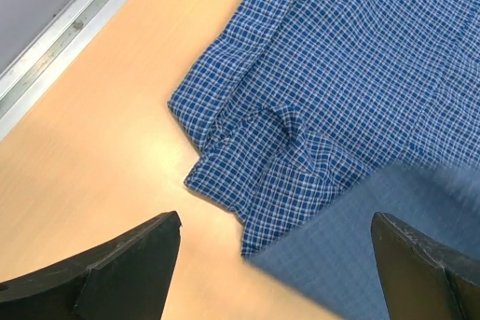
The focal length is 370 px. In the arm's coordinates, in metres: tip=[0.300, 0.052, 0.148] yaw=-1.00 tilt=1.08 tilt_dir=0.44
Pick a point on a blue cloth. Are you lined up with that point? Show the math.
Blue cloth: at (364, 62)
Where the gripper would land if lowered straight down: (242, 231)
Offset right in the image ≈ 0.103 m
Offset up in the image ≈ 0.144 m
Image right, in the arm's axes = (cos(yaw), sin(yaw)) = (cos(-1.00), sin(-1.00)) = (0.540, -0.841)
Image up, in the arm's axes = (-sin(yaw), cos(yaw)) = (0.841, 0.540)
Move = offset right × image right + offset up × image up = 0.103 × (0.540, -0.841) + 0.144 × (0.841, 0.540) = (0.177, -0.009) m
Target = tip + move = (0.300, 0.052) + (0.177, -0.009) = (0.477, 0.043) m
Length of the move = √(0.177² + (-0.009)²) = 0.177 m
Lined up (within 0.02 m)? 0.177 ≥ 0.02, so no
